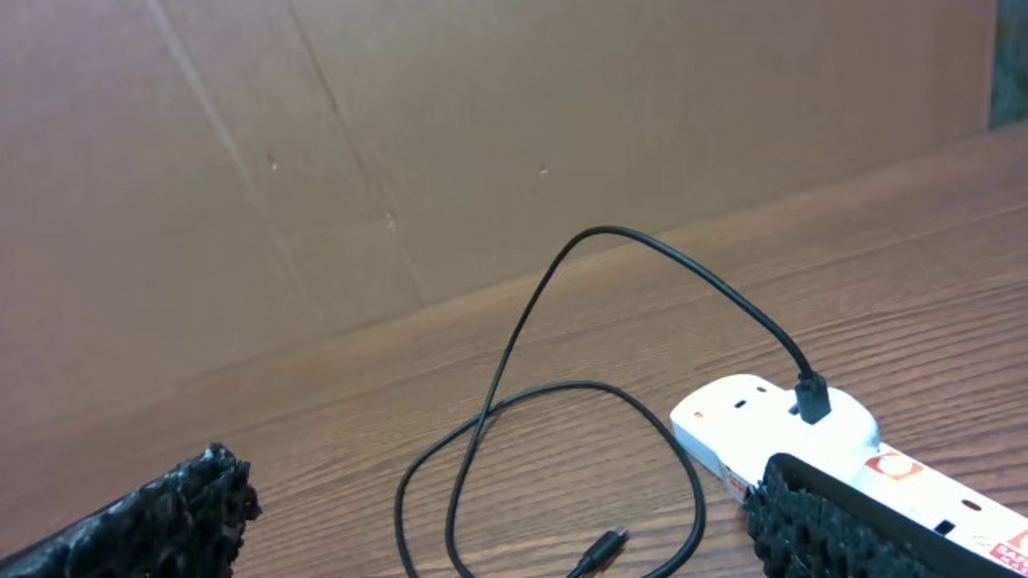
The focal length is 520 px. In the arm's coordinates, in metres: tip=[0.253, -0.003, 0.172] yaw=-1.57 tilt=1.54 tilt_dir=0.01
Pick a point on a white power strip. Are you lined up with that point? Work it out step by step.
White power strip: at (736, 423)
Where the gripper would land if it went straight down: below the image
Gap right in the image ≈ 0.077 m
Gap up in the image ≈ 0.154 m
Image right, in the arm's axes = (cos(yaw), sin(yaw)) = (cos(-1.57), sin(-1.57)) = (0.001, -1.000)
Image up, in the arm's axes = (-sin(yaw), cos(yaw)) = (1.000, 0.001)
Move = gap right · image right + gap up · image up = 0.077 · (0.001, -1.000) + 0.154 · (1.000, 0.001) = (0.154, -0.077) m
Target = tip + move = (0.253, -0.003) + (0.154, -0.077) = (0.407, -0.080) m
Length of the move = √(0.154² + (-0.077)²) = 0.172 m
Lined up (within 0.02 m)? 0.172 ≥ 0.02, so no
